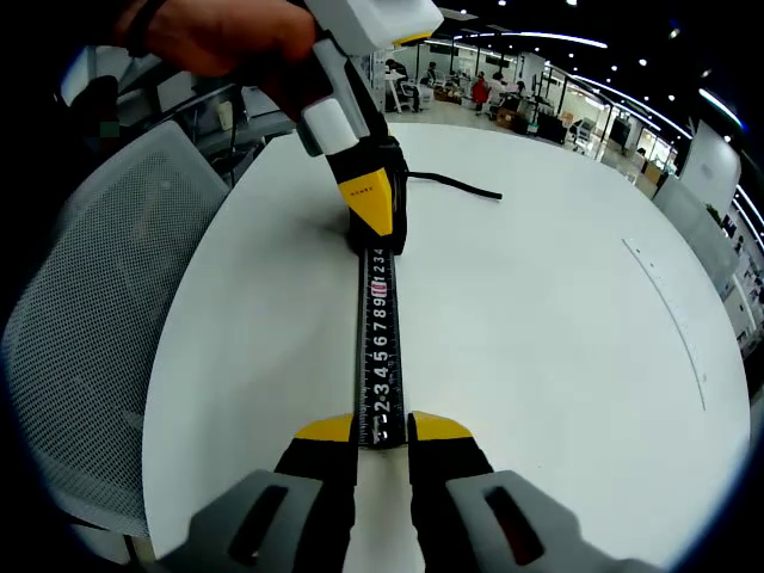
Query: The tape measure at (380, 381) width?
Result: 0.024 meters
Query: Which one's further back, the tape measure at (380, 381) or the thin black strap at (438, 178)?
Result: The thin black strap
